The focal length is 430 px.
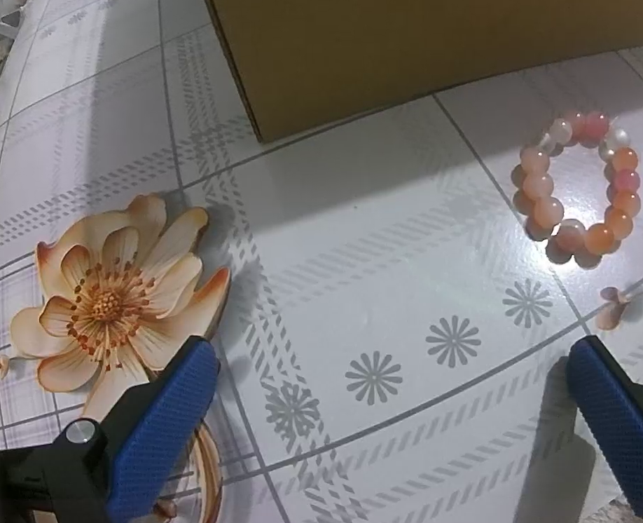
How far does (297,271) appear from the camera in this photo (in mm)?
132

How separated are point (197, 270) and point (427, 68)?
0.345 feet

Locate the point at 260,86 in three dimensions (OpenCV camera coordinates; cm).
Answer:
(-2.1, -5.4, 12.7)

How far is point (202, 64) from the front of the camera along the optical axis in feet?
0.591

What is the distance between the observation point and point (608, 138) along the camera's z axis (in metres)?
0.129

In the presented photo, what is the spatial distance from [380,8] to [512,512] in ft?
0.486

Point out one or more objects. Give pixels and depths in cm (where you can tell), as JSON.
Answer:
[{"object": "table", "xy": [316, 245], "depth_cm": 13.5}, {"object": "bead bracelet", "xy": [580, 192]}]

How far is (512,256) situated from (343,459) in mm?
78

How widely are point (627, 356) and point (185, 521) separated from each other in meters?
0.140

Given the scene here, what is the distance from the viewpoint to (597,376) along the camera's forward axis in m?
0.086

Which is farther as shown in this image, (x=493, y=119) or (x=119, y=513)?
(x=493, y=119)

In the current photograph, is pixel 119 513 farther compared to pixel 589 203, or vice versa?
pixel 589 203

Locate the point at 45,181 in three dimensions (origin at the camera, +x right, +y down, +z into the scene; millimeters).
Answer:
(-127, -33, 165)

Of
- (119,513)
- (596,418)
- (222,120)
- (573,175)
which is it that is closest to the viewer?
(119,513)

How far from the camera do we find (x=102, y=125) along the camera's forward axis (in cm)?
17.4

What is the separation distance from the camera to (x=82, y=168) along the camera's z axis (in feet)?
0.539

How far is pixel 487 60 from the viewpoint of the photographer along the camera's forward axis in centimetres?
14.1

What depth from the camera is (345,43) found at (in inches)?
4.69
